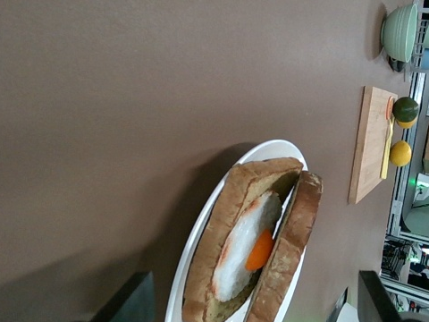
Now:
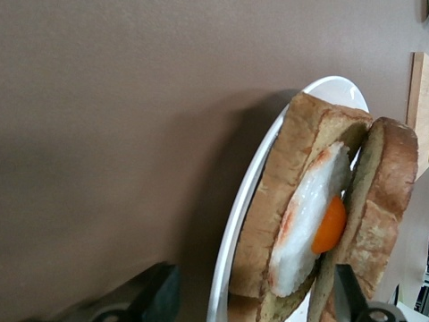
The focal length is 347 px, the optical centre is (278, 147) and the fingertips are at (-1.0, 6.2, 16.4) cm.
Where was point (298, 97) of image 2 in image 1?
[234, 169]
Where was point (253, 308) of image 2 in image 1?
[200, 309]
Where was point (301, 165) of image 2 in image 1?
[235, 214]
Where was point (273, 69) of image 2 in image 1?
[226, 132]
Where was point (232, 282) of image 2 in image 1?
[186, 291]
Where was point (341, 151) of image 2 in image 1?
[271, 197]
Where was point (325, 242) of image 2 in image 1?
[255, 263]
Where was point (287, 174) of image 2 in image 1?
[226, 219]
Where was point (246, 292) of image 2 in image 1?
[195, 298]
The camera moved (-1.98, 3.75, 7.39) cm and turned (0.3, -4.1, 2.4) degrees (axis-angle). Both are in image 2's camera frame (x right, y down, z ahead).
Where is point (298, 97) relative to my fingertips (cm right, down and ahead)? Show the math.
Match in image 1: (234, 169)
Lens distortion: small
Corrected for the turn = (234, 169) rotated by (-0.3, 4.1, -2.4) degrees = (260, 172)
Shift in y = 172 − 97 = 75 px
Pixels from centre = 172 − 147 = 25 px
Depth = (focal length × move down − pixels from centre × move ahead) / shift = (347 × 3.75 − 25 × 7.39) / 75 = (1301.25 − 184.75) / 75 = 1116.5 / 75 = 14.9 cm
Right of the camera = (x − centre x) × depth / focal length = (298 − 278) × 14.9 / 347 = 0.9 cm
Down from the camera = (y − centre y) × depth / focal length = (97 − 147) × 14.9 / 347 = -2.1 cm
From the fingertips = (right, down, depth) − fingertips = (0.9, -2.1, 14.9) − (-1.0, 6.2, 16.4) = (1.9, -8.3, -1.5) cm
Between the fingers? no
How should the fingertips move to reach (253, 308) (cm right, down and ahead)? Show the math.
Match in image 1: (200, 309)
Lens distortion: small
Corrected for the turn = (200, 309) rotated by (-0.3, 4.1, -2.4) degrees = (232, 312)
Shift in x = 232 − 253 = -21 px
Pixels from centre = 232 − 278 = -46 px
Depth = (focal length × move right − pixels from centre × move ahead) / shift = (347 × (-1.98) − (-46) × 7.39) / (-21) = (-687.06 − (-339.94)) / (-21) = -347.12 / (-21) = 16.5 cm
Right of the camera = (x − centre x) × depth / focal length = (253 − 278) × 16.5 / 347 = -1.2 cm
Down from the camera = (y − centre y) × depth / focal length = (308 − 147) × 16.5 / 347 = 7.7 cm
From the fingertips = (right, down, depth) − fingertips = (-1.2, 7.7, 16.5) − (-1.0, 6.2, 16.4) = (-0.2, 1.5, 0.1) cm
Between the fingers? maybe
